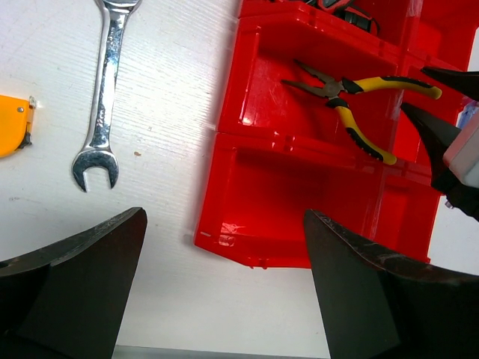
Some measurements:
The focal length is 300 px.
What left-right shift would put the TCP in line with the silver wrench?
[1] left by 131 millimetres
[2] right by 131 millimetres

[1] left by 131 millimetres

